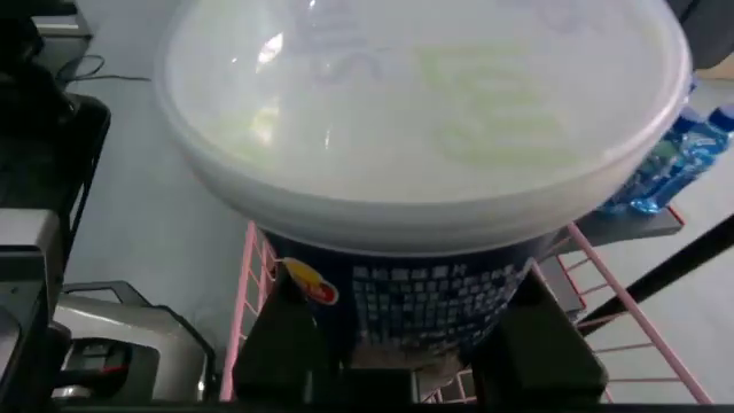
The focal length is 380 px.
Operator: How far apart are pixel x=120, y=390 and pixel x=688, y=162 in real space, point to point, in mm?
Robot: about 1035mm
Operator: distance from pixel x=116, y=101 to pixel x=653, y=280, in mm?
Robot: about 1575mm
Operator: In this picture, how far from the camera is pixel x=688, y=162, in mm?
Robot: about 553mm
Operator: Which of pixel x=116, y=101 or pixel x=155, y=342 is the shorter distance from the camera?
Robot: pixel x=155, y=342
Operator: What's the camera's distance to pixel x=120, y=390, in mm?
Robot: about 701mm
